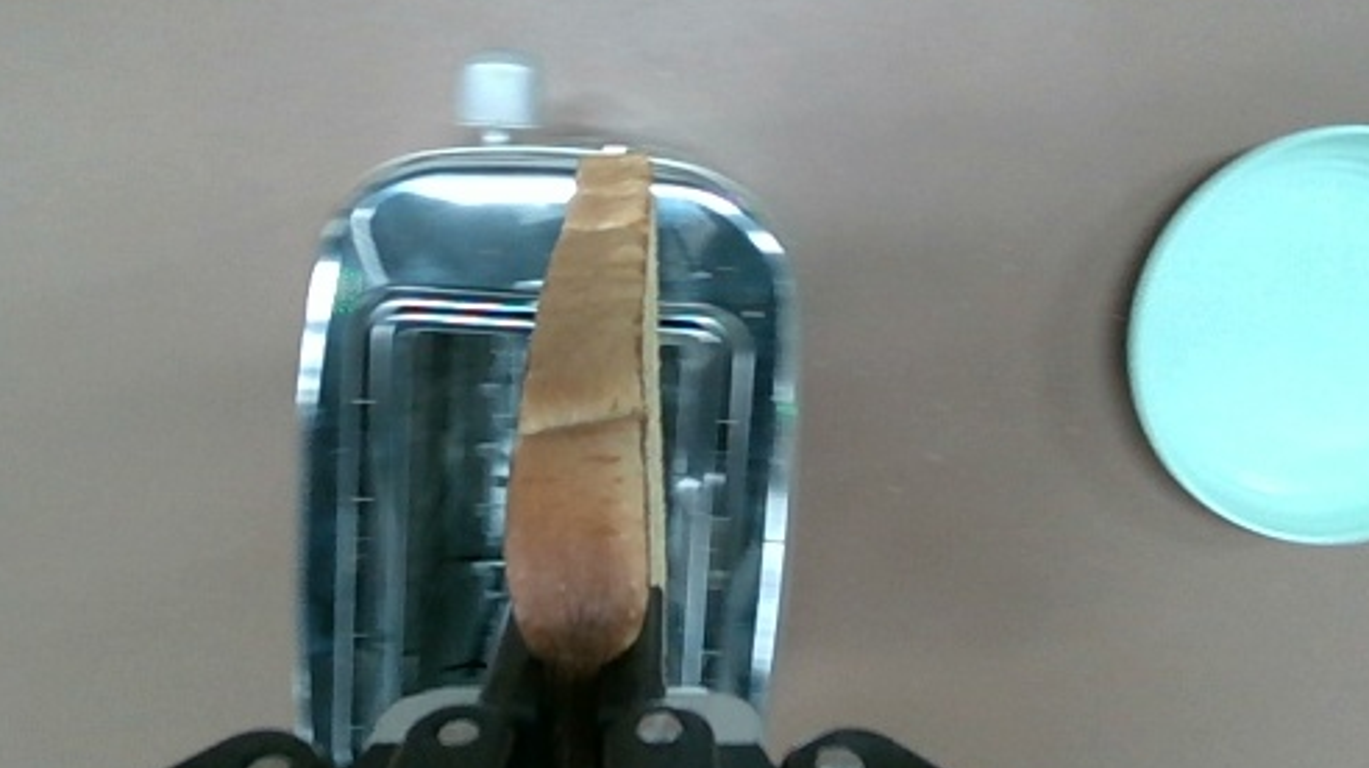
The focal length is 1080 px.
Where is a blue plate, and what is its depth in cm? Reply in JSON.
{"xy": [1331, 310], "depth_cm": 51.5}
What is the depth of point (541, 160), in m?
0.37
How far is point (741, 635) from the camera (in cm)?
35.5
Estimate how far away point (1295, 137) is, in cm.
49.0
